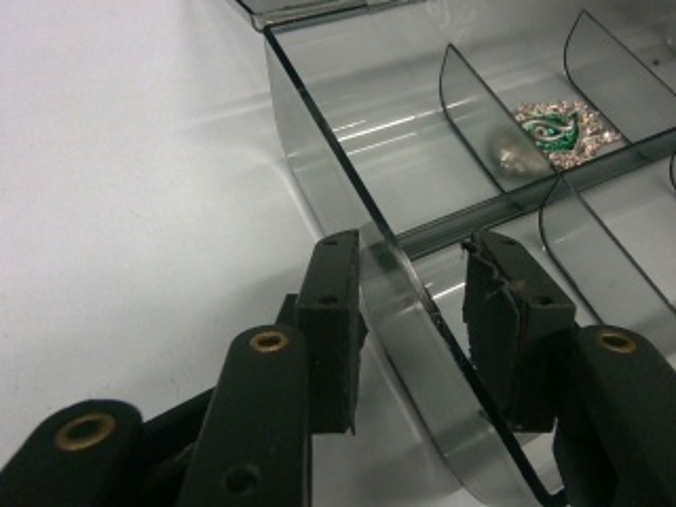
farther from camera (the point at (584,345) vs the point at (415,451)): The point at (415,451)
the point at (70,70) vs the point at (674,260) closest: The point at (674,260)
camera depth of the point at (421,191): 149 mm
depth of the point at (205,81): 171 mm
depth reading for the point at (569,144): 146 mm
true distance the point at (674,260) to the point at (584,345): 107 mm
